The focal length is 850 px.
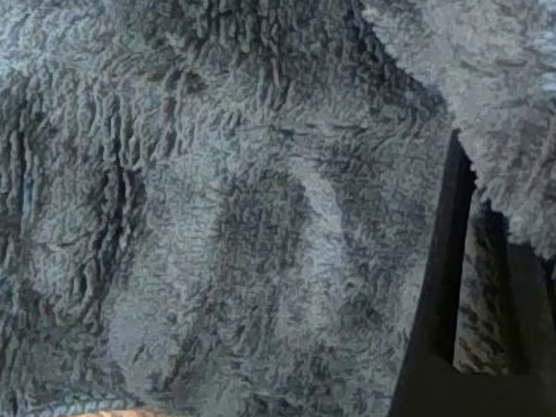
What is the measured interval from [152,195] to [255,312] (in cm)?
2.6

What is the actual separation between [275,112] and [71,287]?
0.046 m

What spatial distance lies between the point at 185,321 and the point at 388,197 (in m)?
0.041

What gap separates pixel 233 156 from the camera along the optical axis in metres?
0.134

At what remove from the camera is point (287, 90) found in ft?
0.414

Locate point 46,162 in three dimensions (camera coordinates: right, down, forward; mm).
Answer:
(-34, -7, 139)

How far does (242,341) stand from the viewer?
151mm

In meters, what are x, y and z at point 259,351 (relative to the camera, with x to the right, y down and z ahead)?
(-0.003, 0.024, 0.151)

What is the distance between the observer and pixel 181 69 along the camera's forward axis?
0.416 ft

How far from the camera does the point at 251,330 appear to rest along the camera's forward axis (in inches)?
5.87

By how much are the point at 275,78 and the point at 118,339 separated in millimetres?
55

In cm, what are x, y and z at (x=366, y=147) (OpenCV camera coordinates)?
(1.3, -0.9, 13.0)

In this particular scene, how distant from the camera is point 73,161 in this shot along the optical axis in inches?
5.44

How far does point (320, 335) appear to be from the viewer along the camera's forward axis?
0.486 ft

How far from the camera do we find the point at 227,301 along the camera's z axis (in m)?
0.147

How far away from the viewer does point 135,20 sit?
0.407ft

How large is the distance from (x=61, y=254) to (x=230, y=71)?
42 mm
